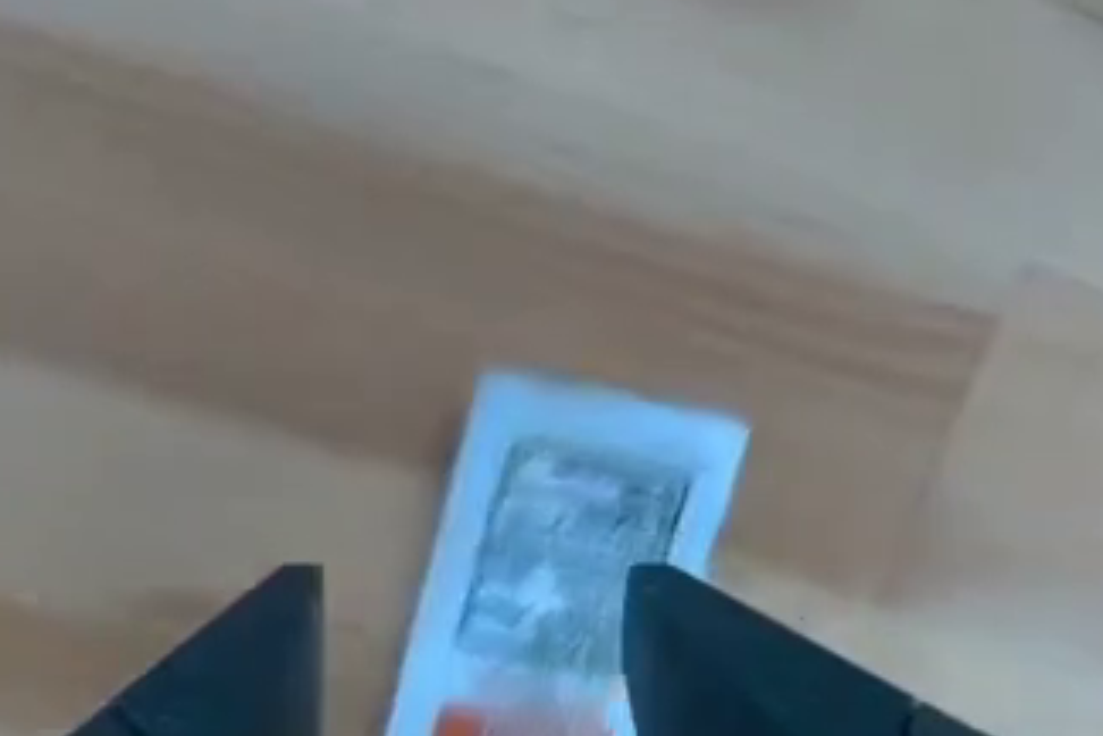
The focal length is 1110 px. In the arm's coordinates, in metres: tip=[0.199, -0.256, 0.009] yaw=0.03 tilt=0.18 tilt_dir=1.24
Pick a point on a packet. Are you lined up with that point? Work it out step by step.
Packet: at (542, 632)
Going straight down, the gripper lands at: (462, 529)
Error right in the image ≈ 0.011 m
Error up in the image ≈ -0.013 m
Image right, in the arm's axes = (cos(yaw), sin(yaw)) = (cos(0.03), sin(0.03)) = (1.000, 0.030)
Image up, in the arm's axes = (-sin(yaw), cos(yaw)) = (-0.030, 1.000)
Move = error right * image right + error up * image up = 0.011 * (1.000, 0.030) + (-0.013) * (-0.030, 1.000) = (0.011, -0.013) m
New position = tip + move = (0.199, -0.256) + (0.011, -0.013) = (0.210, -0.269) m
Distance to move = sqrt(0.011^2 + (-0.013)^2) = 0.017 m
Lined up (within 0.02 m)? 0.017 < 0.02, so yes
